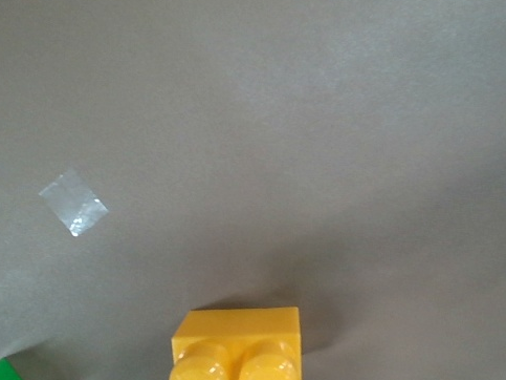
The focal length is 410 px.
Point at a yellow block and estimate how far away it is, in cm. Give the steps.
Location: (243, 352)
Endpoints: (174, 361), (300, 356)
Span in the image = √((300 − 174)² + (361 − 356)²) = 126 px
True span ≈ 5.9 cm
Distance = focal length × true span ÷ span in the image = 410 × 5.9 ÷ 126 = 19.2 cm
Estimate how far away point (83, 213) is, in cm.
21.8
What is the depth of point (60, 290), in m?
0.226
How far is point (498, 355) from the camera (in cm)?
24.3
